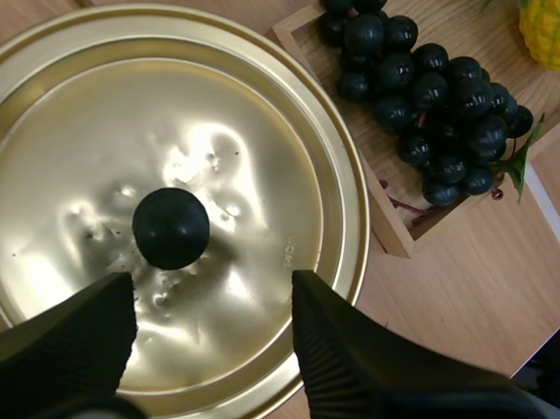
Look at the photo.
**Question:** For a two-finger grasp, how wide is the black knob at (171,221)? Answer in a sentence.
**Answer:** I'd put it at 2.5 cm.

**Question:** What is the distance between the camera and the shiny round gold metal lid at (110,104)? Tell me briefly.
**Answer:** Roughly 14.3 cm from the viewpoint.

**Question:** I'd like the distance from the camera to the black knob at (171,221). Answer in a sentence.
**Answer:** It's 12.7 cm away.

